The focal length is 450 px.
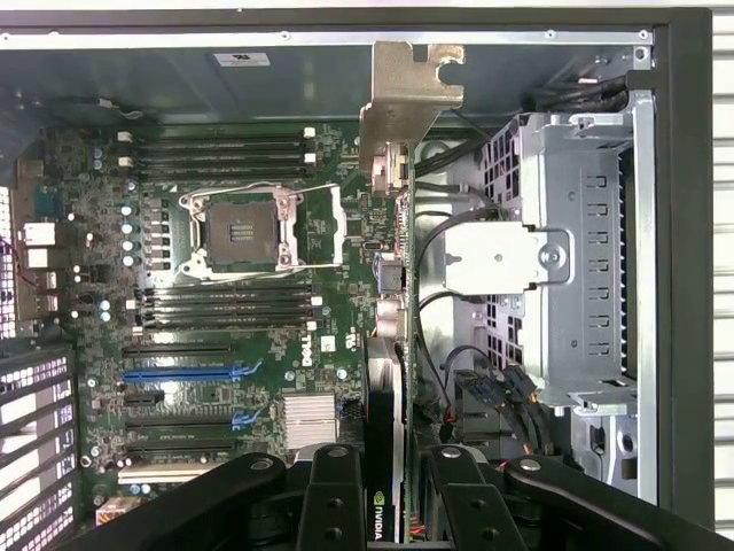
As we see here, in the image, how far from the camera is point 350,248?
1.242 feet

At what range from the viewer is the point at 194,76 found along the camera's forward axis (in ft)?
0.932

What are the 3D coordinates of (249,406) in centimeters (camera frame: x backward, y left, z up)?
(-37.9, 9.8, -10.6)

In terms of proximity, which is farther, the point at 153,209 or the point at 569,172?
the point at 153,209

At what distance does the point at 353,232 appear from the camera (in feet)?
1.243

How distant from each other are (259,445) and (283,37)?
1.007ft

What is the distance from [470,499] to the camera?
0.083 meters

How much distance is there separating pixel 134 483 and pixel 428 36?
396 millimetres

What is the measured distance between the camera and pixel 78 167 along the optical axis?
1.213 ft

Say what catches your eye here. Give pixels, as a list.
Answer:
- bent silver bracket (407, 93)

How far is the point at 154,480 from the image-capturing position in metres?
0.367

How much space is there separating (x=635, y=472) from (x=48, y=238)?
42.8 cm

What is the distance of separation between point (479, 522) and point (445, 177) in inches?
13.87

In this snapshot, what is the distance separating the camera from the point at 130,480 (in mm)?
365

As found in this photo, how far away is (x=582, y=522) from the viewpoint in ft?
0.282

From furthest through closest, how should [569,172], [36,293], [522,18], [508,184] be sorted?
[36,293] > [508,184] > [569,172] > [522,18]

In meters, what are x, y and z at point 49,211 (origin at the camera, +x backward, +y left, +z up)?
(-0.364, 0.258, 0.056)

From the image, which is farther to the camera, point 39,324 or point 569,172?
point 39,324
